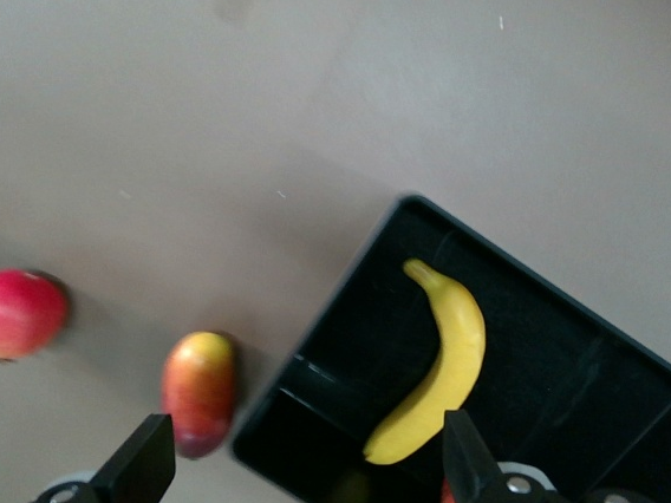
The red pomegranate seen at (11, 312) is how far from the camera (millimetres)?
approx. 392mm
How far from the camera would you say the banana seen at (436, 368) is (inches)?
approx. 15.6in
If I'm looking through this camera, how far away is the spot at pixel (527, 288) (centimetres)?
approx. 39.9cm
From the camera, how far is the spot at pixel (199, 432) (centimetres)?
approx. 40.3cm
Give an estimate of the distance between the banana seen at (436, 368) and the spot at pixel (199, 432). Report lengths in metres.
approx. 0.216m
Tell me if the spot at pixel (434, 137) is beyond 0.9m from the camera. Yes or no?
no
